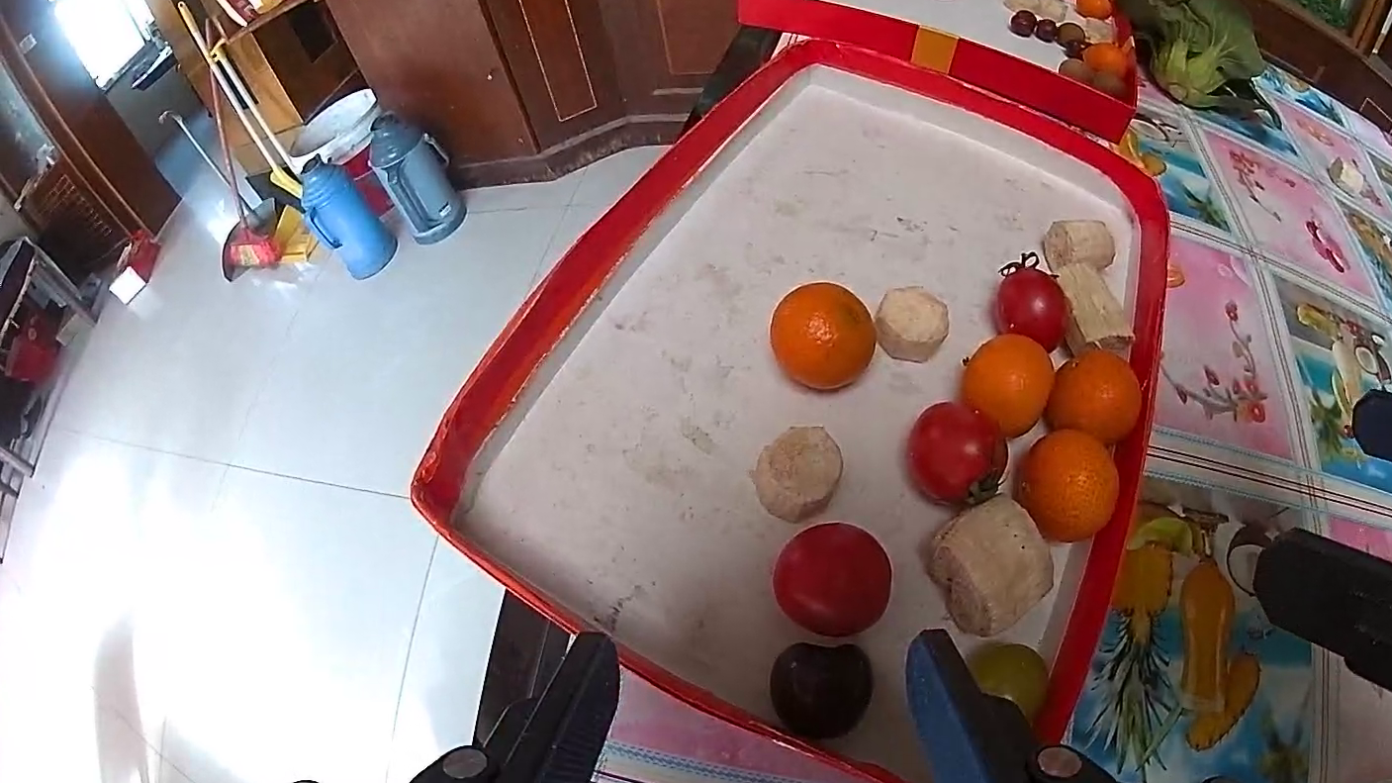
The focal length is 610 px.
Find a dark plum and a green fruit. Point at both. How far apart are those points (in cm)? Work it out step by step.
Dark plum: at (822, 689), depth ≈ 15.4 cm
Green fruit: at (1010, 672), depth ≈ 15.8 cm
Offset across the image ≈ 5.5 cm
Depth offset = 15.8 − 15.4 = 0.4 cm
Distance = √(offset across the image² + depth offset²) = √(5.5² + 0.4²) = 5.5 cm
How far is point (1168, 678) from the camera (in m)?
0.17
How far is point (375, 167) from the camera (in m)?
1.10
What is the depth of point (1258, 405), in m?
0.21
